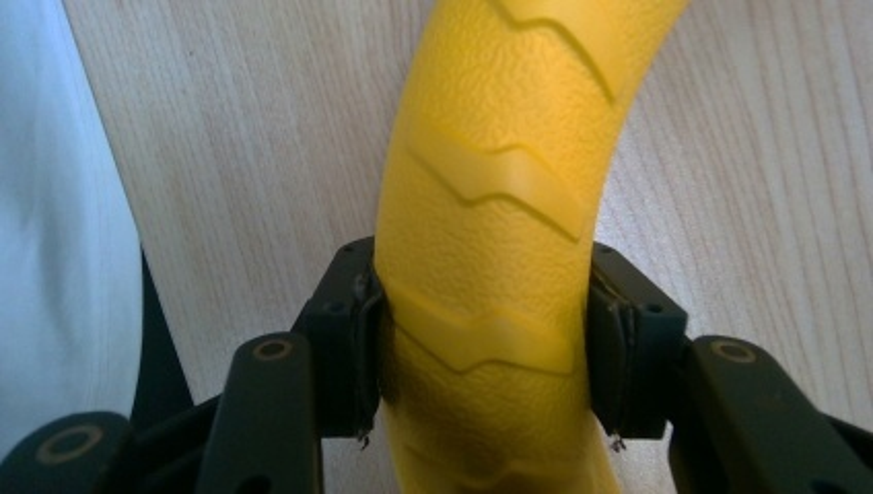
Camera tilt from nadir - 5 degrees
